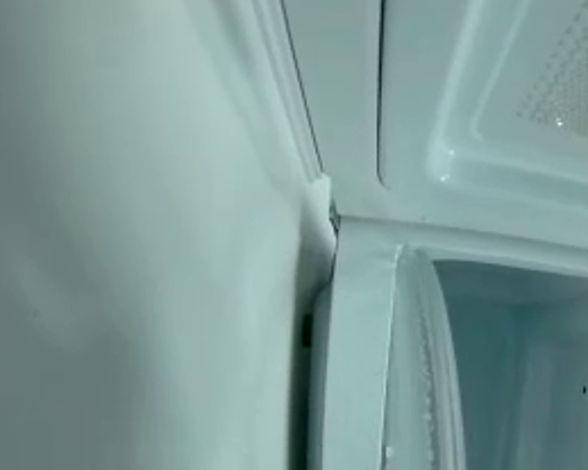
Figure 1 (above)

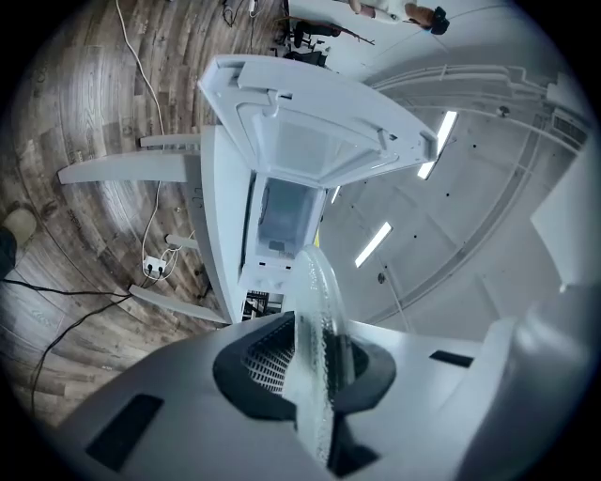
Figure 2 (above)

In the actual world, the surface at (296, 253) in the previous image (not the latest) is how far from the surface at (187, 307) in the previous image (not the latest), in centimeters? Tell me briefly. Straight line: 9.2 cm.
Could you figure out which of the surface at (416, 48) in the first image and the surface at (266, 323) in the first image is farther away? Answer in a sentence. That's the surface at (266, 323) in the first image.
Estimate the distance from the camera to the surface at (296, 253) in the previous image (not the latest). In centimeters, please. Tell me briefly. Approximately 17.5 cm.
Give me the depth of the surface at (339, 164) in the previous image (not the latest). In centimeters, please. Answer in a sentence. The depth is 12.1 cm.
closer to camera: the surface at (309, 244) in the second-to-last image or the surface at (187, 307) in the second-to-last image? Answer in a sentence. That's the surface at (187, 307) in the second-to-last image.
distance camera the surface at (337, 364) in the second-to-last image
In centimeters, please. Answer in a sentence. It's 14.8 cm away.
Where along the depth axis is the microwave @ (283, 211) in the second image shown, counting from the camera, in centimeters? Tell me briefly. Roughly 70.5 cm from the viewpoint.
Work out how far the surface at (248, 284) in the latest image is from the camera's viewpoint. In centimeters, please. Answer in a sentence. It's roughly 49.5 cm from the lens.
